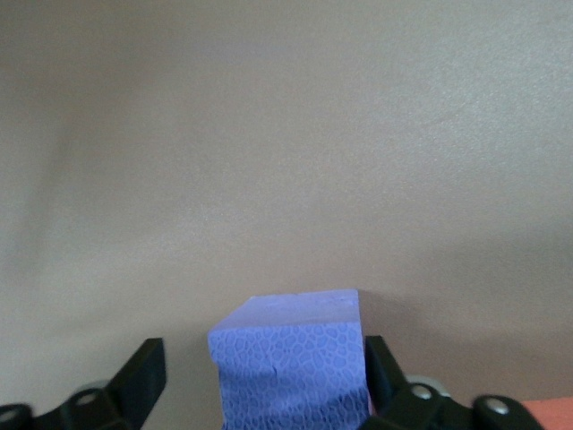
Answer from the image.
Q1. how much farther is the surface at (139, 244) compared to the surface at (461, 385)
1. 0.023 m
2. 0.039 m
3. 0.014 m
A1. 2

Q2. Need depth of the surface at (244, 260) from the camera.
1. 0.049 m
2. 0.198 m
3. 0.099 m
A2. 2

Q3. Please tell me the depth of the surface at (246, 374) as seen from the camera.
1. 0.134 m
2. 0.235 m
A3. 1

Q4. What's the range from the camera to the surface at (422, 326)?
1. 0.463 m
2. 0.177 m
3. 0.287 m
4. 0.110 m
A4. 2

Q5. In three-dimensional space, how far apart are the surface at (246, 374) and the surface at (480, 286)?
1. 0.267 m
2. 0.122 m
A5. 2

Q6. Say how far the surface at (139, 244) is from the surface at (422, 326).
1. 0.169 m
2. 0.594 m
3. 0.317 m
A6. 1

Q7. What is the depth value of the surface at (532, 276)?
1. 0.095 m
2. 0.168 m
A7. 2

